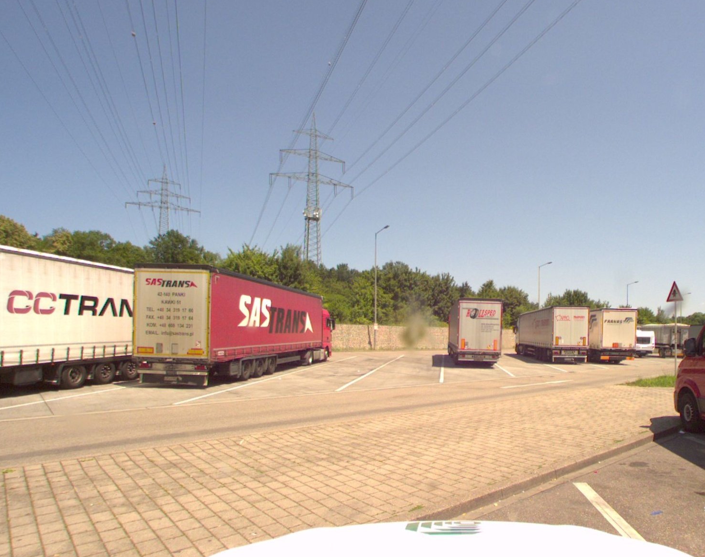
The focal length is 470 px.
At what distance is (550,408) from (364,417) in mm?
3934

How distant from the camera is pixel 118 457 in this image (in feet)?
19.8

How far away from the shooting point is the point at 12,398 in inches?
569

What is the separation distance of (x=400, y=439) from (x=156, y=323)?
478 inches

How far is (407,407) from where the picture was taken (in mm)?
10690

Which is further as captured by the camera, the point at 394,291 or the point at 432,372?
the point at 394,291

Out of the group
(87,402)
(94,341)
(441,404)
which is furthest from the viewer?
(94,341)

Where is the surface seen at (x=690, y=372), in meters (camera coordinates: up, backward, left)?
(-1.53, -6.94, -5.77)

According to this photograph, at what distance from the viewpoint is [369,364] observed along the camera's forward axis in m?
28.5

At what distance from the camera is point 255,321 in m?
19.6

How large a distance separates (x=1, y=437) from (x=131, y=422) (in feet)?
6.20

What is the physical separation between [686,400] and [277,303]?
17.5m

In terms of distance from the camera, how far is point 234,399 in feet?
46.0

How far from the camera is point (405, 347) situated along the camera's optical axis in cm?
5044

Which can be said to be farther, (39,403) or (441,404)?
(39,403)

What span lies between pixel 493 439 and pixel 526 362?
2704cm

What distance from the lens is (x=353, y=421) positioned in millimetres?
8035

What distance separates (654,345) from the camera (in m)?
39.2

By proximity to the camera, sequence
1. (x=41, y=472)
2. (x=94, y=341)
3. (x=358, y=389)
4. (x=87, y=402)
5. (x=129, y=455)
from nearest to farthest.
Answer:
(x=41, y=472) < (x=129, y=455) < (x=87, y=402) < (x=358, y=389) < (x=94, y=341)

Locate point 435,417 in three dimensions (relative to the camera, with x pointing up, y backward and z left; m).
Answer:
(-2.56, -8.39, -1.57)

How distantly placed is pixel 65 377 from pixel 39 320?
196 centimetres

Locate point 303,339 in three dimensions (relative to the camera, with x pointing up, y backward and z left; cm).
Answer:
(-324, -2553, 241)

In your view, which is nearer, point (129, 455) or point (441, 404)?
point (129, 455)
